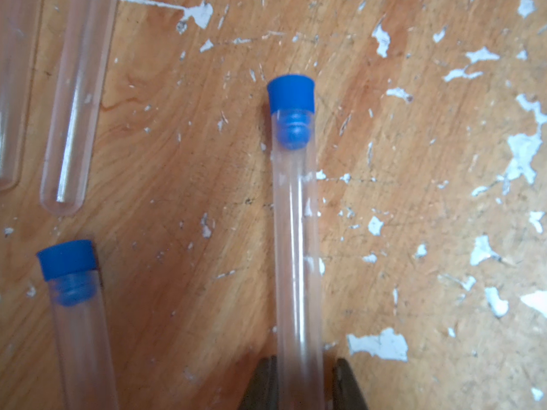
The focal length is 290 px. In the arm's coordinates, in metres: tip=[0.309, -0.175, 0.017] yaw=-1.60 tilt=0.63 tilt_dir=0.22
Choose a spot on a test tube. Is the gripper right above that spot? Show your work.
Test tube: pixel (68, 259)
Where the gripper would land: (309, 374)
Offset right in the picture ≈ -0.087 m
Offset up in the picture ≈ 0.034 m
Picture right, in the arm's axes = (cos(yaw), sin(yaw)) = (cos(-1.60), sin(-1.60)) = (-0.029, -1.000)
Picture up, in the arm's axes = (-sin(yaw), cos(yaw)) = (1.000, -0.029)
Move = offset right · picture right + offset up · picture up = -0.087 · (-0.029, -1.000) + 0.034 · (1.000, -0.029) = (0.037, 0.086) m
Goal = tip + move = (0.309, -0.175) + (0.037, 0.086) = (0.346, -0.089) m
Length of the move = √(0.037² + 0.086²) = 0.094 m
Lined up (within 0.02 m)? 0.094 ≥ 0.02, so no
